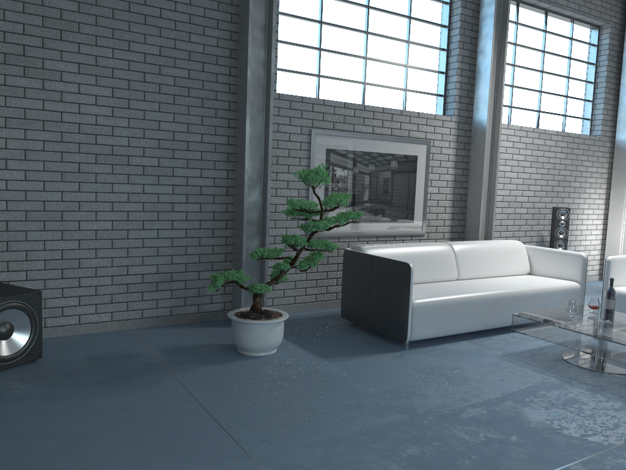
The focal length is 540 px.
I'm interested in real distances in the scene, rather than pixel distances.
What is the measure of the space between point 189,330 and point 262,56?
7.59 feet

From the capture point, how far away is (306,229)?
145 inches

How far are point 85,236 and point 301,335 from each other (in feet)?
6.00

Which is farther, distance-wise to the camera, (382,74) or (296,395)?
(382,74)

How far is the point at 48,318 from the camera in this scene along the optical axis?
4.02 meters

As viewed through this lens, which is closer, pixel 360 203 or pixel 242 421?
pixel 242 421

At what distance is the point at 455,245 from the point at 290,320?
67.7 inches

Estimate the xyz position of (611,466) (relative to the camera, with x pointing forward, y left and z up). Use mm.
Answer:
(2457, -1350, -1046)

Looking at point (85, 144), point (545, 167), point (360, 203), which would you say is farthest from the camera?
point (545, 167)

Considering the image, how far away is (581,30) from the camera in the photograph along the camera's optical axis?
23.8 feet

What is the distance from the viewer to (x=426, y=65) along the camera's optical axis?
5928 mm

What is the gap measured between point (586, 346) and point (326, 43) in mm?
3499

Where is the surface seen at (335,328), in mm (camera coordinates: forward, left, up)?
(4612, -190, -793)

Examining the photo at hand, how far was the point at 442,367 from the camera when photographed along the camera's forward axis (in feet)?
12.2

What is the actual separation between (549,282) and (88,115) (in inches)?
166

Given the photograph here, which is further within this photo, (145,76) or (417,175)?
(417,175)

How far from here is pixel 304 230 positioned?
12.2ft

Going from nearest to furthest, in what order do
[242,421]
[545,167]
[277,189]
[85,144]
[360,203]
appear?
[242,421] < [85,144] < [277,189] < [360,203] < [545,167]

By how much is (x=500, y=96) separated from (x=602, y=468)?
14.3ft

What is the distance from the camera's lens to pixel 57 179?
3.96 m

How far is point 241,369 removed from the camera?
3.51 m

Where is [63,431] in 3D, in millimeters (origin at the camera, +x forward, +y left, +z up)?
(2582, 1189, -933)

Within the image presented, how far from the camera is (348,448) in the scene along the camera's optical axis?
2526 millimetres
